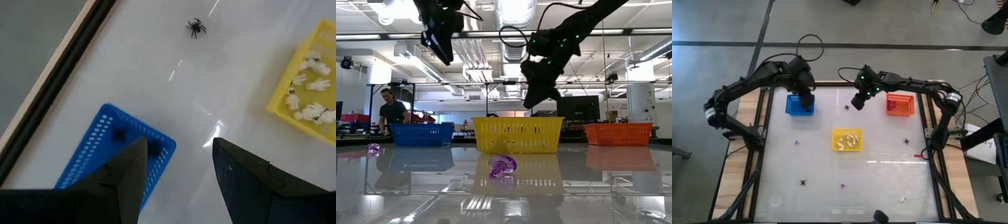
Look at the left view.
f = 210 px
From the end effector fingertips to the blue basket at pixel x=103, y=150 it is 24.2 centimeters.
